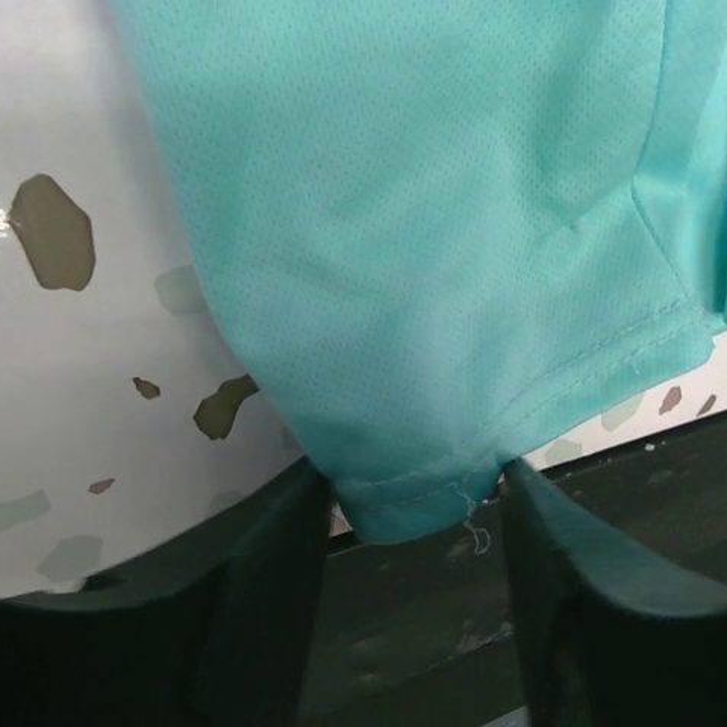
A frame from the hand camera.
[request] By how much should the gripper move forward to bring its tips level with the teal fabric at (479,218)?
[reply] Approximately 2.7 centimetres
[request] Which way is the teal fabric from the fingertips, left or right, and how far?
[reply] Right: 1.5 centimetres
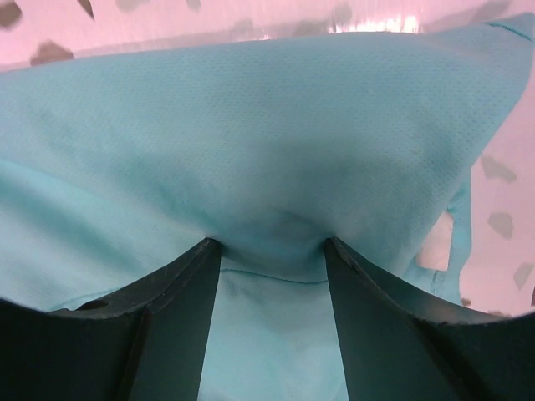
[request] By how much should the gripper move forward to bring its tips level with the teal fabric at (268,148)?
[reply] Approximately 1.9 centimetres
